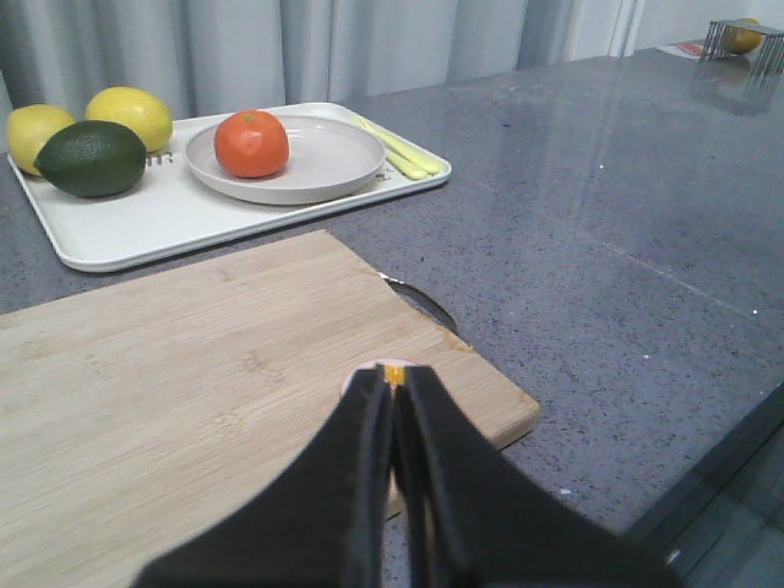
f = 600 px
Width across the orange @ (x=251, y=141), please.

68 mm

What is the depth value of the orange @ (x=251, y=141)?

560 mm

